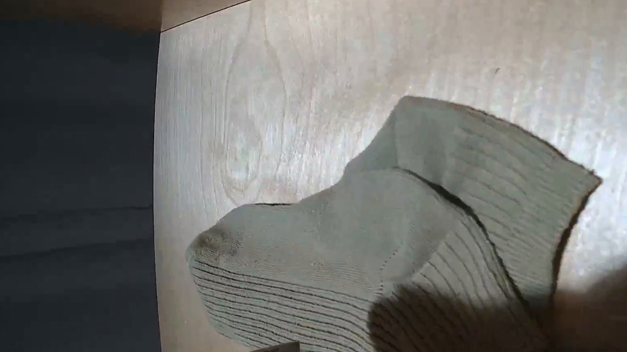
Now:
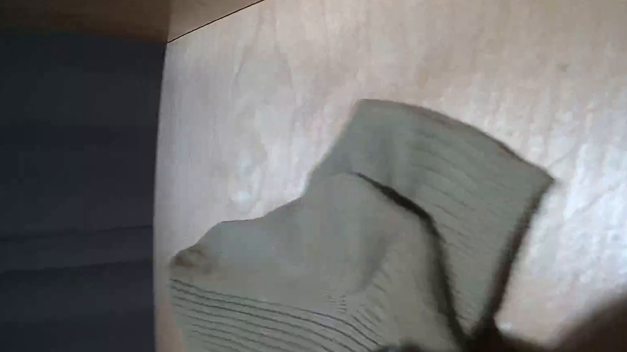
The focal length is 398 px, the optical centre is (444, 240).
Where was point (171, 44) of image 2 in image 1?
[164, 33]
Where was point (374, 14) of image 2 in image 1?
[349, 18]
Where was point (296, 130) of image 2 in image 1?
[286, 116]
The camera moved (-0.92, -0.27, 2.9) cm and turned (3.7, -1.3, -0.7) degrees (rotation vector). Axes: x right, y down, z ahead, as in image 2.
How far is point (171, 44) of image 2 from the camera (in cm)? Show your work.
In image 1: (164, 33)
Lens distortion: too large to triangulate
Depth by eye ≈ 27.1 cm
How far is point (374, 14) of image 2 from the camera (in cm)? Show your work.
In image 1: (349, 18)
Lens distortion: too large to triangulate
Depth by eye ≈ 12.6 cm
